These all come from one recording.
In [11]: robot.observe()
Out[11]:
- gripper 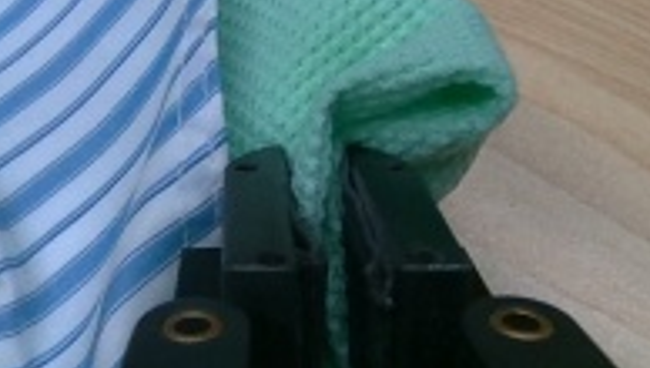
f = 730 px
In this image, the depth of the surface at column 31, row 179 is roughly 4.2 in.
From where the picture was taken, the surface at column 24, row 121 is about 4.3 in away.
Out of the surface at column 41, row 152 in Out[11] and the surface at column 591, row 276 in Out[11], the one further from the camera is the surface at column 591, row 276 in Out[11].
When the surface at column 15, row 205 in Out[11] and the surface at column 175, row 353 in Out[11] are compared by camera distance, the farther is the surface at column 15, row 205 in Out[11].
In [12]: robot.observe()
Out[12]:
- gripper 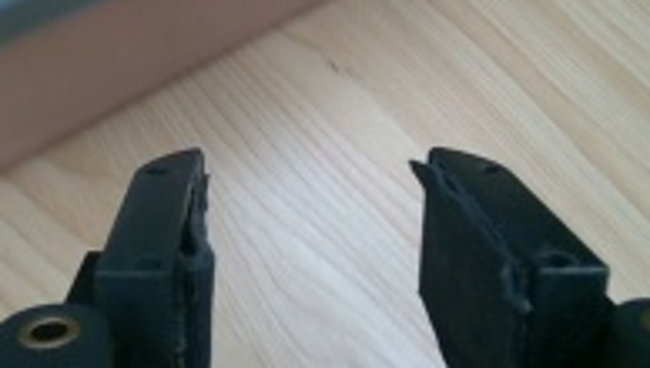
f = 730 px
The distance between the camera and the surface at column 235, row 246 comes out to 9.7 in.
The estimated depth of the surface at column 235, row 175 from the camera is 10.1 in.
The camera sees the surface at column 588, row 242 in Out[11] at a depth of 5.4 in.
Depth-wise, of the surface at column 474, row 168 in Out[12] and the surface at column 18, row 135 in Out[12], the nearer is the surface at column 474, row 168 in Out[12].
